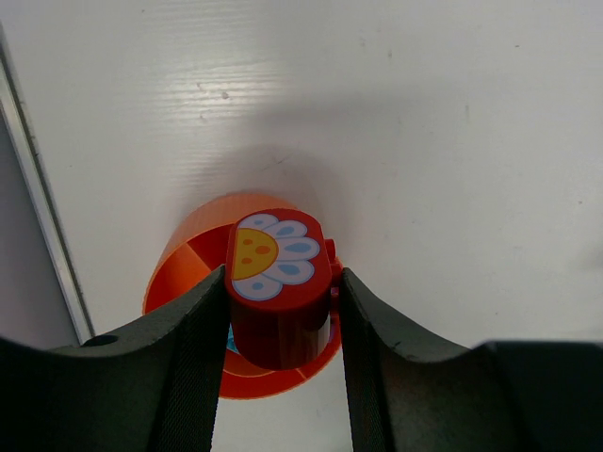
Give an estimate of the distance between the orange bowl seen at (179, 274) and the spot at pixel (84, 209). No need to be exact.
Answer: Around 4 in.
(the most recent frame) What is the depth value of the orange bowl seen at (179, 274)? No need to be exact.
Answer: Depth: 12 in.
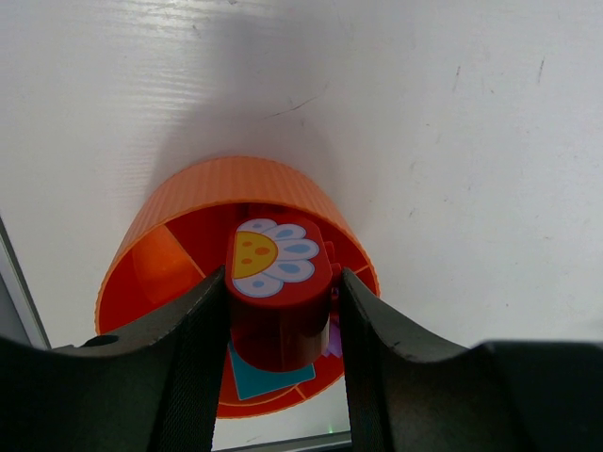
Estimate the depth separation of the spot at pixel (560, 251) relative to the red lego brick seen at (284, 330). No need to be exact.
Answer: Something like 9 in.
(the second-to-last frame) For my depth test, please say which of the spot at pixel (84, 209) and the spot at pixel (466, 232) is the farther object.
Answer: The spot at pixel (466, 232) is further.
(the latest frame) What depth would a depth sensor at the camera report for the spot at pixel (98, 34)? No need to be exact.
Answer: I'd estimate 8 in.
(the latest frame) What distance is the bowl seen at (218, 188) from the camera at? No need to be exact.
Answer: 7 in.
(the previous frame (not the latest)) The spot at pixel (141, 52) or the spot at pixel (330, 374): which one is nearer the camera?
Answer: The spot at pixel (141, 52) is closer to the camera.
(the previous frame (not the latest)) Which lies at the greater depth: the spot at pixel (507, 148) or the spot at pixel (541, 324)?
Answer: The spot at pixel (541, 324) is farther.
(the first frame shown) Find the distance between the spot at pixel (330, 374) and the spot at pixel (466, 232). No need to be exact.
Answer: Somewhere around 8 in.
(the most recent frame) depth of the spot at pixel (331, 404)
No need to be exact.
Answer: Roughly 15 in from the viewpoint.
